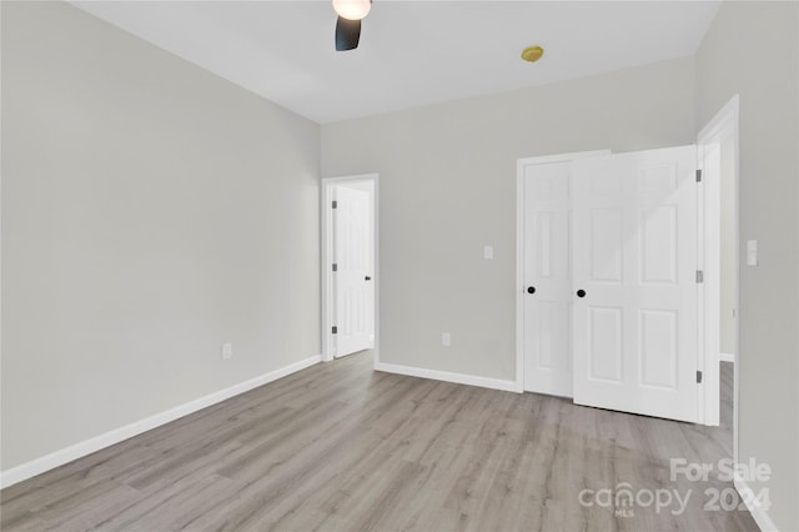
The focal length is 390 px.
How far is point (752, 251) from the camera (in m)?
1.88
